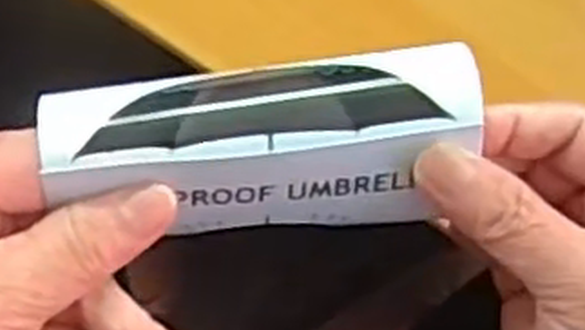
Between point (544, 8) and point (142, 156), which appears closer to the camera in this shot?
point (142, 156)

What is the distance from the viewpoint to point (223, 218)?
29.6 cm

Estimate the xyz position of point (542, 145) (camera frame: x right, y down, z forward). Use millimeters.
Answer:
(69, -5, 300)

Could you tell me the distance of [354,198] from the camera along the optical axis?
0.301 meters

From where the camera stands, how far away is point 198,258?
0.904 metres

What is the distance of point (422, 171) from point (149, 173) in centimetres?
7.3

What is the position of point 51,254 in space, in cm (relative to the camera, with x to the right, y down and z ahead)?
(-6.1, 2.3, 27.2)

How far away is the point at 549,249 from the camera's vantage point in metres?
0.284

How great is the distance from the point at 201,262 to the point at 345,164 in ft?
2.045

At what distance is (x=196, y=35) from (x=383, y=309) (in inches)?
19.83

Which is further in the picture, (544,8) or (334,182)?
(544,8)

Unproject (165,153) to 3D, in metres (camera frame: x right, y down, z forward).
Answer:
(-0.033, -0.003, 0.281)

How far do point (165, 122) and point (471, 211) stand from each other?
0.279 ft

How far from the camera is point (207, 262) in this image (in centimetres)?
90.4

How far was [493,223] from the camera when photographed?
0.947ft

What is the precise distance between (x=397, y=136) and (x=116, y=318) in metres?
0.089

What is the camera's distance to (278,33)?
1.190ft

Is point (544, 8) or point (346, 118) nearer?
point (346, 118)

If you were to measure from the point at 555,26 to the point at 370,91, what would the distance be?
128mm

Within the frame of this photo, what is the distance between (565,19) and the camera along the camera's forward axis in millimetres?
391

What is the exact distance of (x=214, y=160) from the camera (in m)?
0.285
